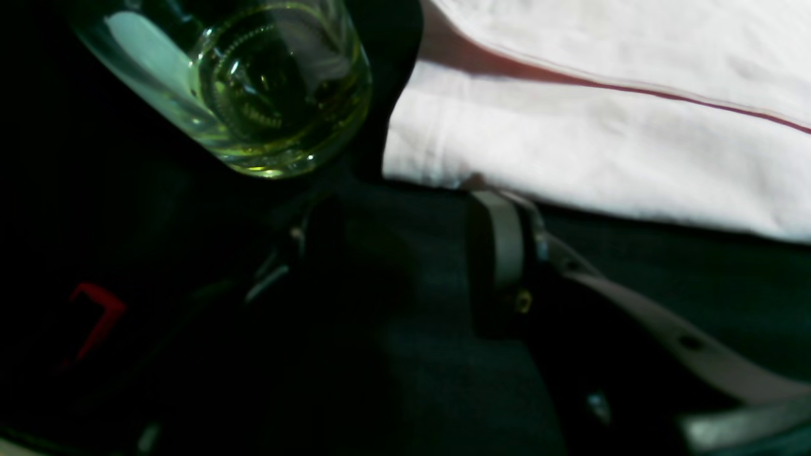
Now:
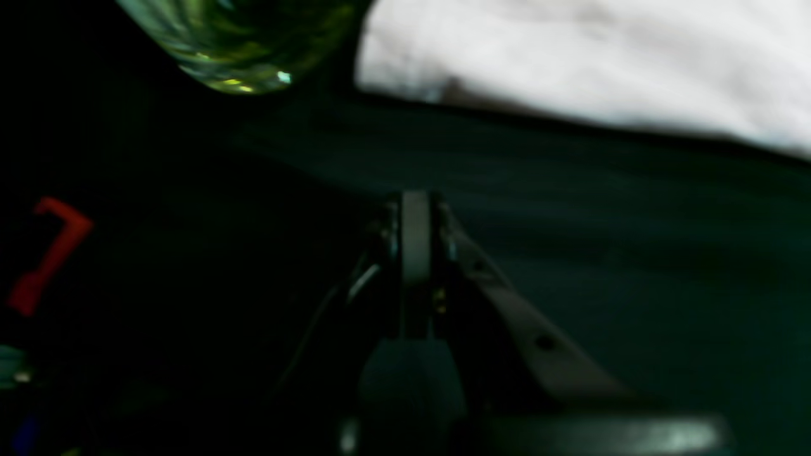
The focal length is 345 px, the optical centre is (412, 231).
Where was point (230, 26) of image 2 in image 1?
[260, 117]
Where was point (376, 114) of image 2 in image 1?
[399, 200]
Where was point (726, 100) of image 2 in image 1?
[747, 195]
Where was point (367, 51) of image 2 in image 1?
[389, 145]
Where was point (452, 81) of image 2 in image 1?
[475, 174]
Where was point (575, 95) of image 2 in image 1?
[595, 189]
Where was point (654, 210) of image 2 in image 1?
[680, 304]
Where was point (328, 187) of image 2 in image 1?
[353, 272]
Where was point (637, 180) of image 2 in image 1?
[660, 273]
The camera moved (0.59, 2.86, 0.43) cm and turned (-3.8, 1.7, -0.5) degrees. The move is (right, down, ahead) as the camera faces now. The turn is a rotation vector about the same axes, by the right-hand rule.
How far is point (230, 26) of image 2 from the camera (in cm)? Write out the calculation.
In image 1: (260, 117)
Lens distortion: small
With the camera's turn undone = (260, 117) rotated by (3.8, -1.7, 0.5) degrees = (245, 88)
Disparity in y = 88 - 26 = 62 px
Pixels from centre = 88 - 231 = -143 px
Depth = (focal length * move down - pixels from centre * move ahead) / disparity = (345 * 2.86 - (-143) * 0.43) / 62 = (986.7 - (-61.49)) / 62 = 1048.19 / 62 = 16.9 cm
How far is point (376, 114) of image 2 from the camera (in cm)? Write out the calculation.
In image 1: (399, 200)
Lens distortion: small
With the camera's turn undone = (399, 200) rotated by (3.8, -1.7, 0.5) degrees = (389, 177)
Disparity in y = 177 - 114 = 63 px
Pixels from centre = 177 - 231 = -54 px
Depth = (focal length * move down - pixels from centre * move ahead) / disparity = (345 * 2.86 - (-54) * 0.43) / 63 = (986.7 - (-23.22)) / 63 = 1009.92 / 63 = 16.0 cm
